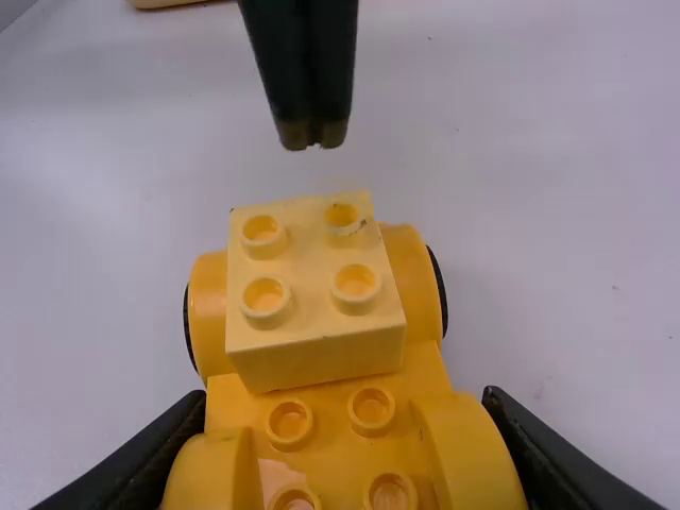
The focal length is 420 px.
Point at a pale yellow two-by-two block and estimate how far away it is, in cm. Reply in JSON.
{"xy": [313, 299], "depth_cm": 7.9}
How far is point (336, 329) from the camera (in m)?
0.075
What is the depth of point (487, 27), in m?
0.244
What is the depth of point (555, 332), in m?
0.113
